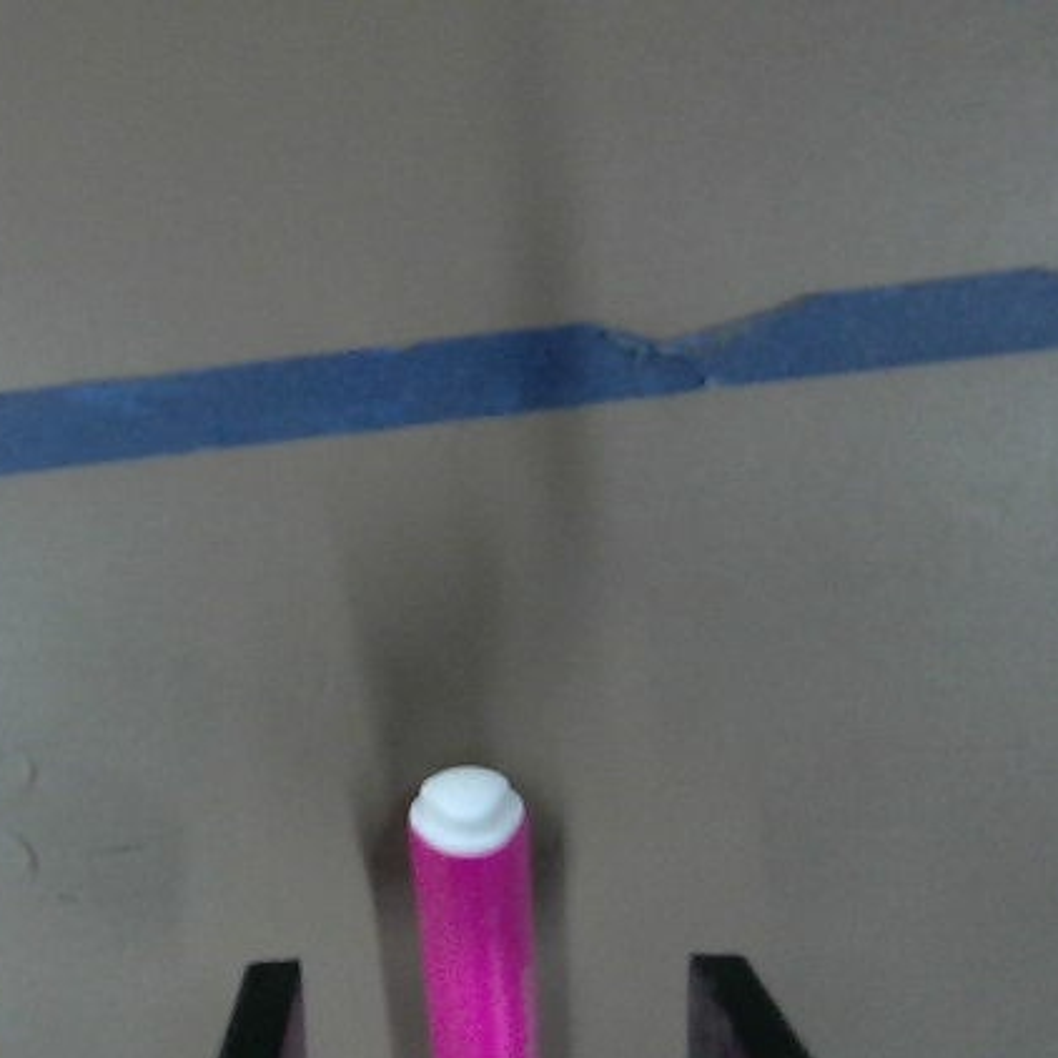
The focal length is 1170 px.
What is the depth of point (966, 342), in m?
0.139
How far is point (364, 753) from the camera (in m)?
0.159
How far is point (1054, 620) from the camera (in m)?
0.155
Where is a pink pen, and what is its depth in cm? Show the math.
Position in the image: (467, 816)
Edges: (426, 989), (532, 983)
Apparent size = sqrt((532 - 426)^2 + (989 - 983)^2) = 106 px
Real size ≈ 1.5 cm
Depth = focal length * real size / apparent size = 1170 * 1.5 / 106 = 16.6 cm
